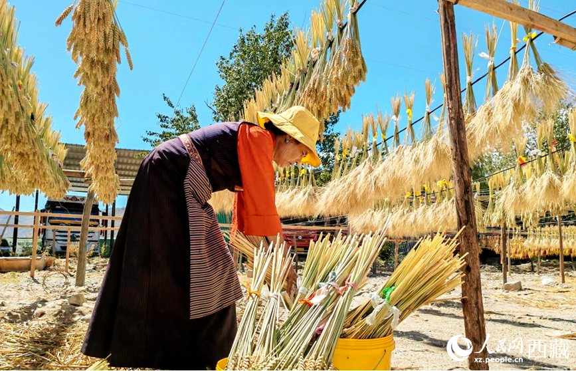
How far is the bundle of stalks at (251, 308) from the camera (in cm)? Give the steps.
Endpoints: (263, 244), (232, 369)
Real span ~ 36.8 cm
Span in the image = sqrt((263 - 232)**2 + (369 - 244)**2) = 129 px
Focal length ~ 430 px
Depth = focal length * real span / span in the image = 430 * 36.8 / 129 = 122.7 cm
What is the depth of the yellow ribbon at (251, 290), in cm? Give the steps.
Endpoints: (243, 282), (260, 297)
Real span ~ 7.0 cm
Span in the image = sqrt((260 - 243)**2 + (297 - 282)**2) = 23 px
Depth = focal length * real span / span in the image = 430 * 7.0 / 23 = 130.9 cm
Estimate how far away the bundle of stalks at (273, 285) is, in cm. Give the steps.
Endpoints: (267, 237), (268, 354)
Real span ~ 34.5 cm
Span in the image = sqrt((268 - 267)**2 + (354 - 237)**2) = 117 px
Depth = focal length * real span / span in the image = 430 * 34.5 / 117 = 126.8 cm
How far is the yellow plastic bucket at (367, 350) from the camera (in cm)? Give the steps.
Endpoints: (334, 352), (392, 352)
Real span ~ 17.1 cm
Span in the image = 392 - 334 = 58 px
Depth = focal length * real span / span in the image = 430 * 17.1 / 58 = 126.8 cm
